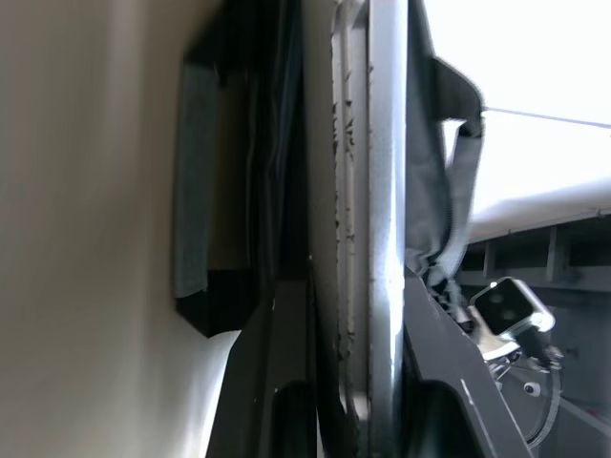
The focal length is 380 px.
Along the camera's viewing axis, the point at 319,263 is 2.8 inches out.
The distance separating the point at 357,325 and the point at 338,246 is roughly 0.5 inches.
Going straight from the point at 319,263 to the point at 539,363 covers 12.1 inches.
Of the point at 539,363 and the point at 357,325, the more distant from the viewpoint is the point at 539,363.
